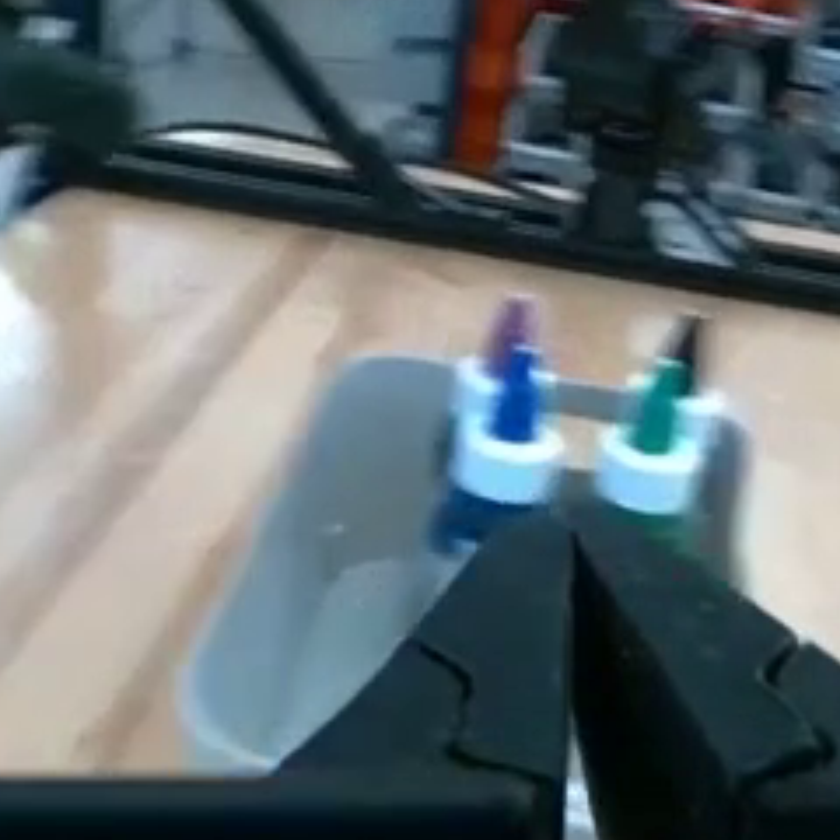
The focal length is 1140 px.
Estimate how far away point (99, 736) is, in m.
0.322
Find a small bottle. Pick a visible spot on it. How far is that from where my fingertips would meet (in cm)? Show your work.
Where the fingertips would meet: pixel (565, 542), depth: about 10.9 cm
Small bottle: pixel (505, 460), depth: about 31.8 cm
Ahead = object depth - fingertip depth = 31.8 - 10.9 = 20.9 cm
Right of the fingertips: about 0.4 cm
Down from the fingertips: about 1.3 cm
Total distance = sqrt(ahead^2 + right^2 + down^2) = sqrt(20.9^2 + 0.4^2 + 1.3^2) = 20.9 cm
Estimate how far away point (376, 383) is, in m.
0.397
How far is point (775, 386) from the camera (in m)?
0.604
